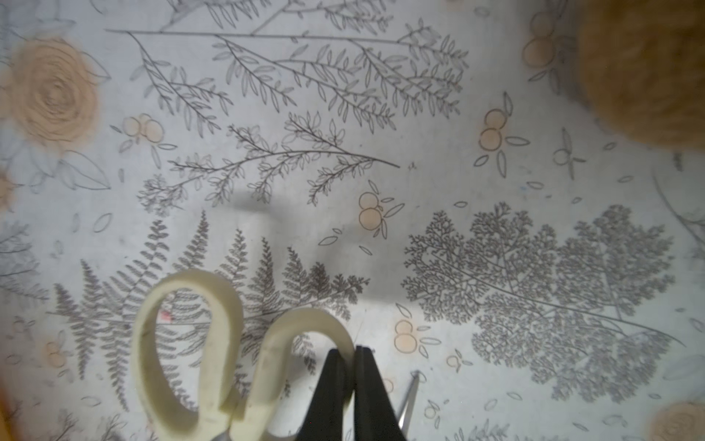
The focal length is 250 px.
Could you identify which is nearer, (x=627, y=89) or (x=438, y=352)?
(x=627, y=89)

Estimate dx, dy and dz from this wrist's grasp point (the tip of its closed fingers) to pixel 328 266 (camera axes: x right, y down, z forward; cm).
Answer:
(-1.0, -3.0, 2.1)

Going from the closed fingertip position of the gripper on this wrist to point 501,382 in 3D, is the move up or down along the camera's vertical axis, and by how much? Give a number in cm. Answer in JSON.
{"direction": "down", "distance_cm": 2.3}

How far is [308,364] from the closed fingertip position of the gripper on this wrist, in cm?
3.8

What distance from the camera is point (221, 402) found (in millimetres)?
92

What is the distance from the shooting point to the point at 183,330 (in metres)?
0.123

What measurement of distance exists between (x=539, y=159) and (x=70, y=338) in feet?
0.788

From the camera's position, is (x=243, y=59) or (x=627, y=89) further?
(x=243, y=59)

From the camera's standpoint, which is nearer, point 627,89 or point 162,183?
point 627,89

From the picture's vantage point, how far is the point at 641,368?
0.117 m

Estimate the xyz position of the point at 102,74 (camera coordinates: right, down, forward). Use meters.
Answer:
(-0.109, -0.060, 0.109)

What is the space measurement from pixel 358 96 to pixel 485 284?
98 mm

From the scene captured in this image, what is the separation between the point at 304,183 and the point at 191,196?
0.053 meters

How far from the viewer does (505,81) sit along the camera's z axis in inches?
4.06

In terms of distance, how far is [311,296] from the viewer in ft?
0.389

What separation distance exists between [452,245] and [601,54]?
0.254 feet

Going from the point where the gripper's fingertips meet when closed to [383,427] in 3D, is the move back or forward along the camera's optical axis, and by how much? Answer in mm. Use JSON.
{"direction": "back", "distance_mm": 36}

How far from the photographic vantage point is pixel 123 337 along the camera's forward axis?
0.411ft

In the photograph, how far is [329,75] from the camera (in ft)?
0.346

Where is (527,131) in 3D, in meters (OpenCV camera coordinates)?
(0.076, -0.035, 0.105)

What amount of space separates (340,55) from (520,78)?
0.248 feet

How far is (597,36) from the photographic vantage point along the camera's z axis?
7.9 centimetres

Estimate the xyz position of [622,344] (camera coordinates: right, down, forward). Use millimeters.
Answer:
(129, 55, 116)

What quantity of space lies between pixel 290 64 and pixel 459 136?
78 mm

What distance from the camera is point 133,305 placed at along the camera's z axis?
12.3cm
